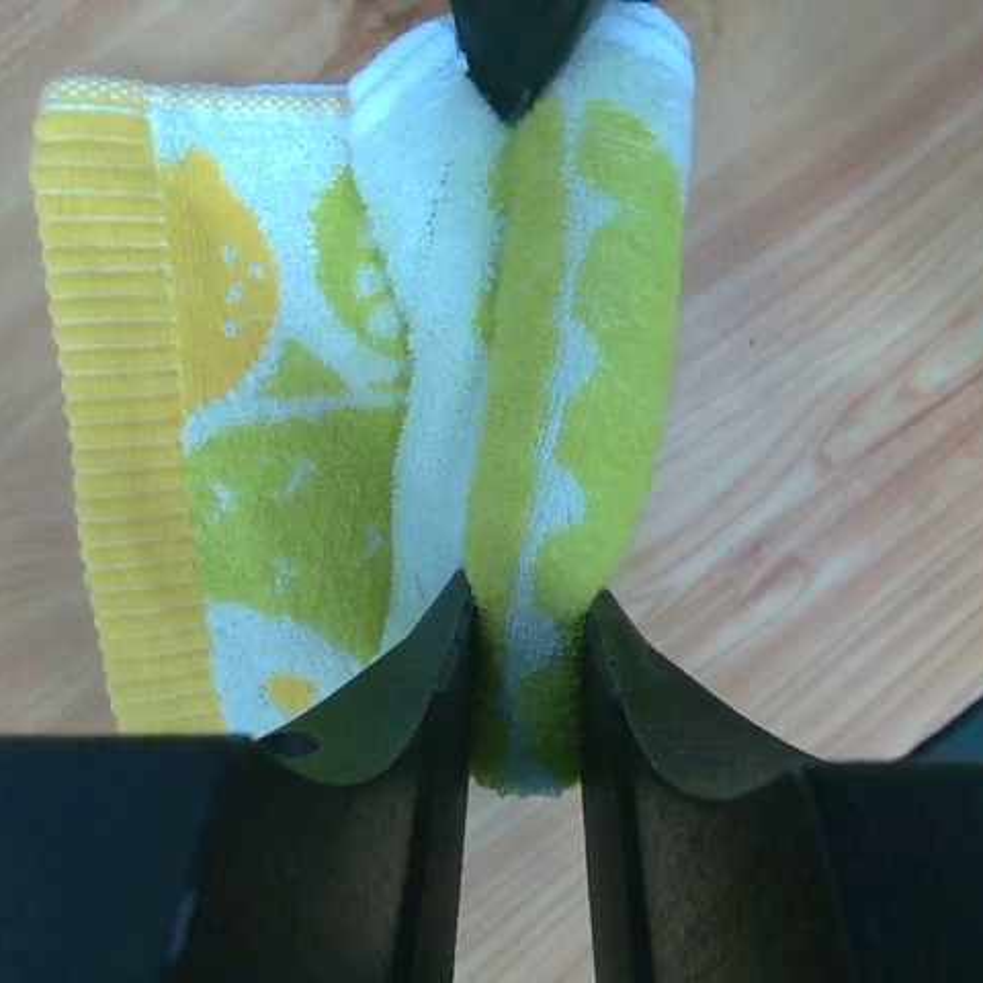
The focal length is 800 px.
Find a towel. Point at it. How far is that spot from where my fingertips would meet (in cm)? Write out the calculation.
Where the fingertips would meet: at (527, 607), depth ≈ 14.9 cm
Towel: at (363, 318), depth ≈ 14.5 cm
Forward = object depth − fingertip depth = 14.5 − 14.9 = -0.4 cm
Right of the fingertips ≈ -3.0 cm
Down from the fingertips ≈ -5.3 cm
Total distance = √(forward² + right² + down²) = √((-0.4)² + (-3.0)² + (-5.3)²) = 6.1 cm
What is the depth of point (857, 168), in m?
0.169
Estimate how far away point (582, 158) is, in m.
0.120
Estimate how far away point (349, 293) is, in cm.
14.4
